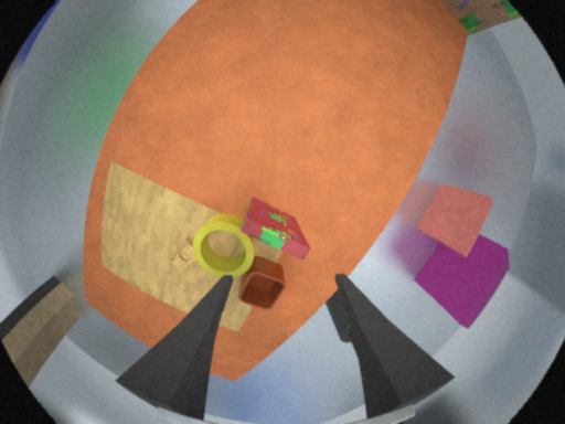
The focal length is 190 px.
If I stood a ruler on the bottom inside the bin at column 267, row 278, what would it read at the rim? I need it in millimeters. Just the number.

51

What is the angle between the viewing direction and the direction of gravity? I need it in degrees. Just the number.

16

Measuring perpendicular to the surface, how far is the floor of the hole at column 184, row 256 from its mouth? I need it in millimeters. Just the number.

9

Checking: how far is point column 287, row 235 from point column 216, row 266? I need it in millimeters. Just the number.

162

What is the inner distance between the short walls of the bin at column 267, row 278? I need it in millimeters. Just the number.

66

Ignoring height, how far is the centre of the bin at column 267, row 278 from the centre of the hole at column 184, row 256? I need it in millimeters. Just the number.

153

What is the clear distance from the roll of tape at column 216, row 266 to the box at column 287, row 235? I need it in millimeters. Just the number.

26

